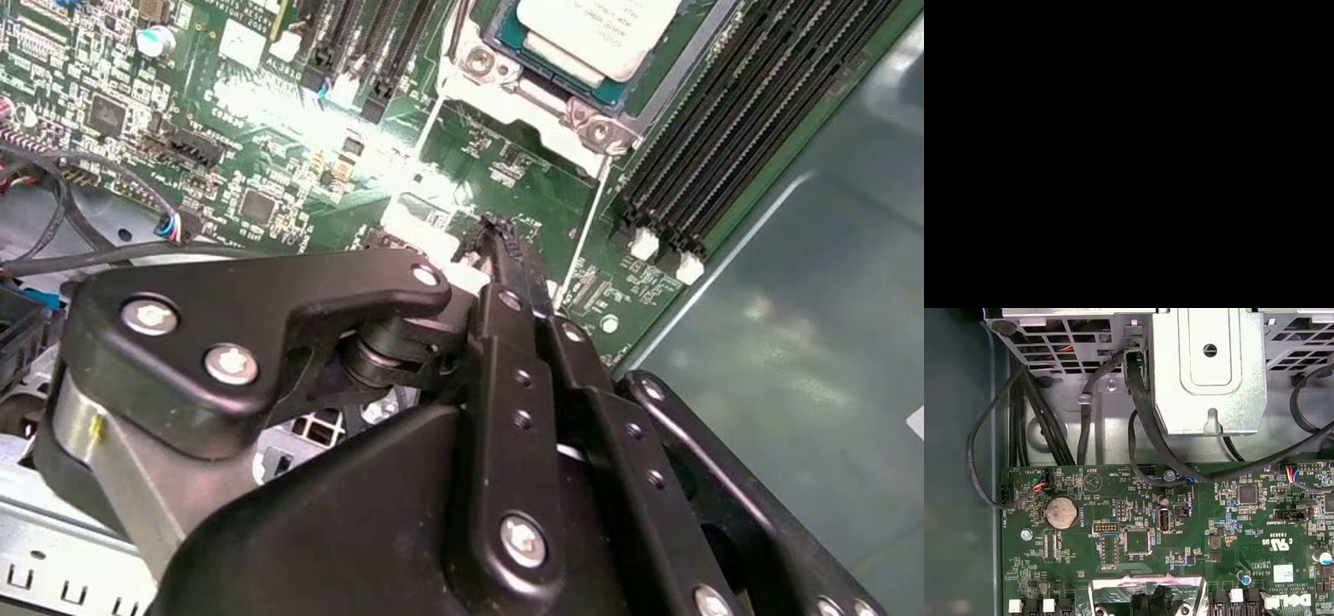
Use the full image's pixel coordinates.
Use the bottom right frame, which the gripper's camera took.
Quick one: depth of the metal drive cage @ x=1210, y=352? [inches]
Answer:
5.8
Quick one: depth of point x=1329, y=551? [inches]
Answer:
8.9
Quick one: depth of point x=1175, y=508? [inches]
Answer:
8.8
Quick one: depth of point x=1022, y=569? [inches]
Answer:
8.7
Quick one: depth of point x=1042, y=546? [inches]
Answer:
8.7
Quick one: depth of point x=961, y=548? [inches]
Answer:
6.8
